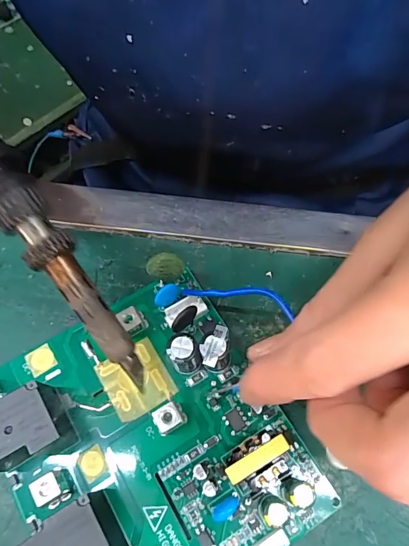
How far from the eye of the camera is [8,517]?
15.7cm

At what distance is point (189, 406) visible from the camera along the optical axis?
0.168 metres

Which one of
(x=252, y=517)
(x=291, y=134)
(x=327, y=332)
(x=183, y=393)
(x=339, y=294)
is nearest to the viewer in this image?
(x=327, y=332)

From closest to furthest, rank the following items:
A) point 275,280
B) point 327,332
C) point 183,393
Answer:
point 327,332, point 183,393, point 275,280

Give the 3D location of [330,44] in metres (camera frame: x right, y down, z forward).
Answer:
(0.050, -0.088, 0.158)

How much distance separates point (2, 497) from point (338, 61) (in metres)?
0.230

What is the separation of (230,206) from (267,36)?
78 millimetres

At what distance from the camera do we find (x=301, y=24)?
5.90 inches

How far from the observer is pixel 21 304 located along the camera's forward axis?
199mm

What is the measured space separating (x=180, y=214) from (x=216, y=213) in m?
0.019

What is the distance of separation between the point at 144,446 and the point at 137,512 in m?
0.026

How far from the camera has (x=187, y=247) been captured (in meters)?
0.208

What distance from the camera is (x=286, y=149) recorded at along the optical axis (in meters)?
0.242

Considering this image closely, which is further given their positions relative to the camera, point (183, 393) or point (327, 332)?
point (183, 393)

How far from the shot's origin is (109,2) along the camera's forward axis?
145 millimetres

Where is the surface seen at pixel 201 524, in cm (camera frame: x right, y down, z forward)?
(-0.1, 10.2, 14.6)

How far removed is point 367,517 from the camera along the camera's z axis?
5.77 inches

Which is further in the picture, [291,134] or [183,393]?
[291,134]

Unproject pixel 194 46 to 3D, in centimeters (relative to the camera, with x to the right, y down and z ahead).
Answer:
(-0.3, -8.7, 16.1)

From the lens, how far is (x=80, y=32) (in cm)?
16.5

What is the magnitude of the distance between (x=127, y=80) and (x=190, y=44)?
4.2 centimetres

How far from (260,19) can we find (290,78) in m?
0.032
